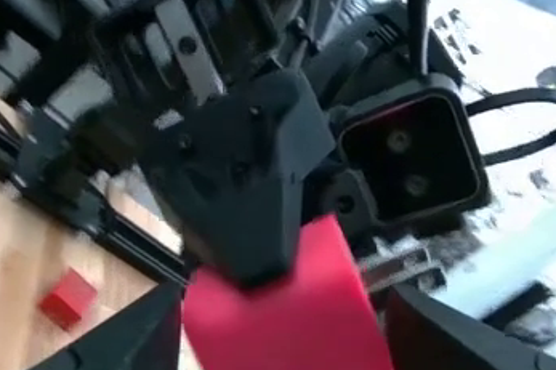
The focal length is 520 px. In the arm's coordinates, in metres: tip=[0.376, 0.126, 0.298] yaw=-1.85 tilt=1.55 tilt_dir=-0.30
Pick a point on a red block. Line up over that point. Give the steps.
Red block: at (287, 340)
Spot straight below the gripper: (285, 306)
Gap right in the picture: about 0.002 m
Gap up in the picture: about -0.009 m
Picture right, in the arm's axes = (cos(yaw), sin(yaw)) = (cos(-1.85), sin(-1.85)) = (-0.276, -0.961)
Picture up, in the arm's axes = (-sin(yaw), cos(yaw)) = (0.961, -0.276)
Move = gap right * picture right + gap up * picture up = 0.002 * (-0.276, -0.961) + (-0.009) * (0.961, -0.276) = (-0.009, 0.001) m
Target = tip + move = (0.376, 0.126) + (-0.009, 0.001) = (0.367, 0.127) m
Distance to move = sqrt((-0.009)^2 + 0.001^2) = 0.009 m
Lined up already (within 0.02 m)? 0.009 < 0.02, so yes
